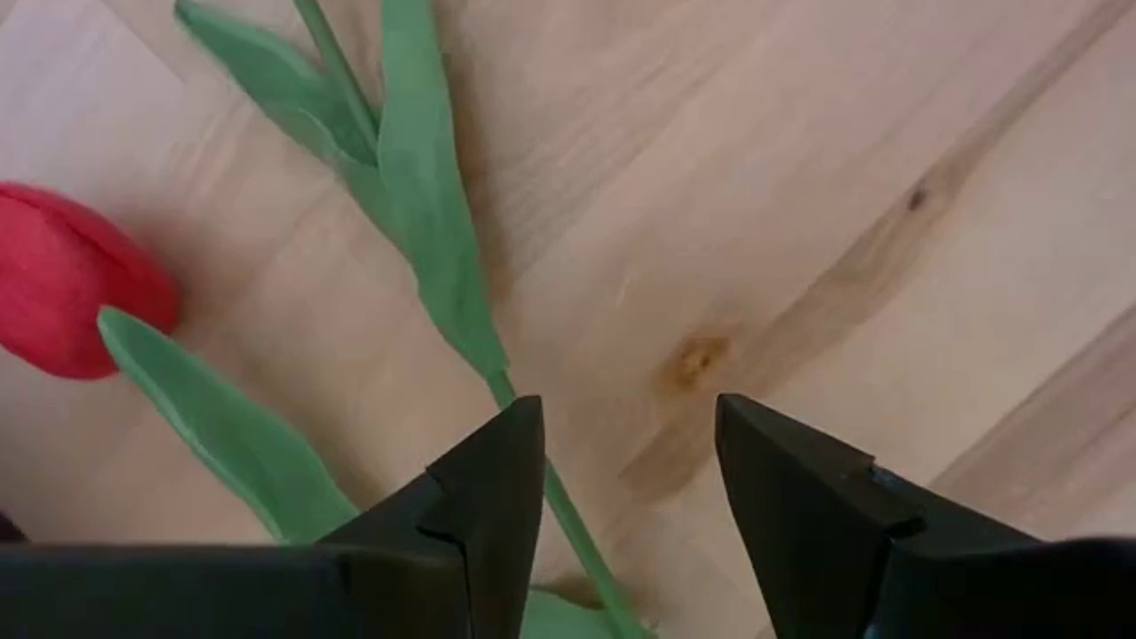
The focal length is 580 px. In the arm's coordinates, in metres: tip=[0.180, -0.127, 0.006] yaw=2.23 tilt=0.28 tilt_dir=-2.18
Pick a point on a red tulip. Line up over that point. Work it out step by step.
Red tulip: at (63, 281)
Going straight down, the gripper lands at: (626, 398)
Error right in the picture ≈ -0.122 m
Error up in the picture ≈ 0.029 m
Picture right, in the arm's axes = (cos(yaw), sin(yaw)) = (cos(2.23), sin(2.23)) = (-0.612, 0.790)
Picture up, in the arm's axes = (-sin(yaw), cos(yaw)) = (-0.790, -0.612)
Move = error right × picture right + error up × picture up = -0.122 × (-0.612, 0.790) + 0.029 × (-0.790, -0.612) = (0.052, -0.114) m
New position = tip + move = (0.180, -0.127) + (0.052, -0.114) = (0.232, -0.241) m
Distance to move = √(0.052² + (-0.114)²) = 0.125 m
Lined up already (within 0.02 m)? 0.125 ≥ 0.02, so no
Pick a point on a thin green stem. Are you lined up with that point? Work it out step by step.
Thin green stem: at (565, 512)
Going straight down, the gripper lands at: (626, 398)
Error right in the picture ≈ -0.014 m
Error up in the picture ≈ -0.026 m
Picture right, in the arm's axes = (cos(yaw), sin(yaw)) = (cos(2.23), sin(2.23)) = (-0.612, 0.790)
Picture up, in the arm's axes = (-sin(yaw), cos(yaw)) = (-0.790, -0.612)
Move = error right × picture right + error up × picture up = -0.014 × (-0.612, 0.790) + (-0.026) × (-0.790, -0.612) = (0.029, 0.005) m
New position = tip + move = (0.180, -0.127) + (0.029, 0.005) = (0.209, -0.122) m
Distance to move = √(0.029² + 0.005²) = 0.029 m
Lined up (within 0.02 m)? 0.029 ≥ 0.02, so no
